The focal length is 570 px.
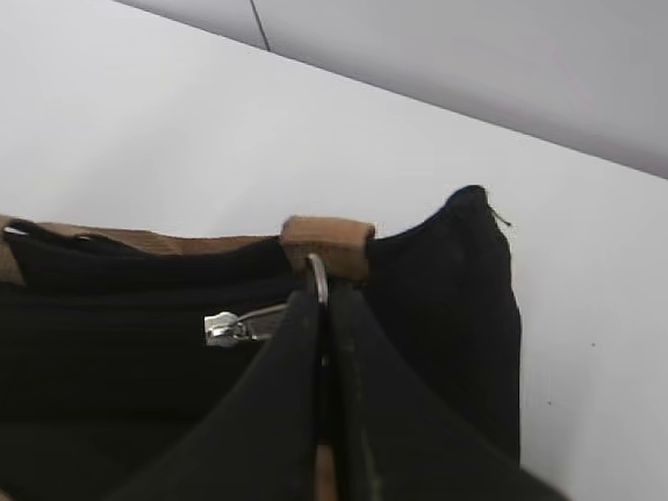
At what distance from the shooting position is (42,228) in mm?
177

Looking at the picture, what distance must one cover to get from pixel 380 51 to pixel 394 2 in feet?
0.16

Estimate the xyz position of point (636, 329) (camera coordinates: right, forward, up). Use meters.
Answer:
(0.163, 0.314, -0.042)

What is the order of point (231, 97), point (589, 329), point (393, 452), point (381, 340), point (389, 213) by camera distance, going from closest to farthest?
point (393, 452), point (381, 340), point (589, 329), point (389, 213), point (231, 97)

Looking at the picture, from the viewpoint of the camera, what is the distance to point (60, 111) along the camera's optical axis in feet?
1.58

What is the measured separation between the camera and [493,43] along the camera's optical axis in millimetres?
365

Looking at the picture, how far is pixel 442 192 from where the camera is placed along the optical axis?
379 millimetres

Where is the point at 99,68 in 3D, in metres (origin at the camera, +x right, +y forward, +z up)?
(-0.208, 0.501, 0.162)

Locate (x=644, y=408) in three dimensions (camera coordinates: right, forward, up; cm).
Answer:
(15.7, 29.5, -7.9)

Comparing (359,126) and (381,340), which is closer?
(381,340)

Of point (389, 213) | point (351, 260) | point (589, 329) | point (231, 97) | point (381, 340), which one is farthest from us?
point (231, 97)

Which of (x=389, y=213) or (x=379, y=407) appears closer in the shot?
(x=379, y=407)

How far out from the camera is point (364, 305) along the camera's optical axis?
111mm

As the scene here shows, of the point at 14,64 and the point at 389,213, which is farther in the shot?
the point at 14,64

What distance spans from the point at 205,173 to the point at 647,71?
0.30 metres

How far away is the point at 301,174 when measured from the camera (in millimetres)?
406

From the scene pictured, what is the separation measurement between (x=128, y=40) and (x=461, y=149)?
1.064 ft

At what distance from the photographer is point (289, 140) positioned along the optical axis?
42.4 cm

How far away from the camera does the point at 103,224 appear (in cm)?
41.4

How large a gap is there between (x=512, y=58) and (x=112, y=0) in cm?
39.6

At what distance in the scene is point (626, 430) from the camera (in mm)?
292

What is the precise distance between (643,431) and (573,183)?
152 millimetres

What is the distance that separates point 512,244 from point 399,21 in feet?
0.58
